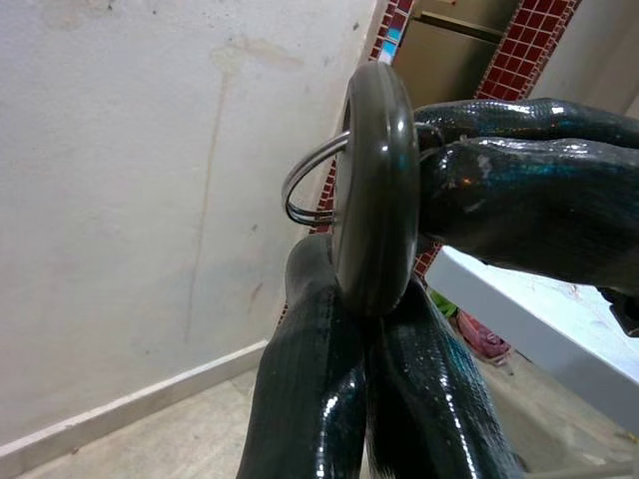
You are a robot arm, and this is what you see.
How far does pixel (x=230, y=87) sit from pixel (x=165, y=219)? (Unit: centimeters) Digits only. 26
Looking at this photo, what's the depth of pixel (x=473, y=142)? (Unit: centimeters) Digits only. 6
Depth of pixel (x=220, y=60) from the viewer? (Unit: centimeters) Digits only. 63
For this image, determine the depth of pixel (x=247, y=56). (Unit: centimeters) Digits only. 66
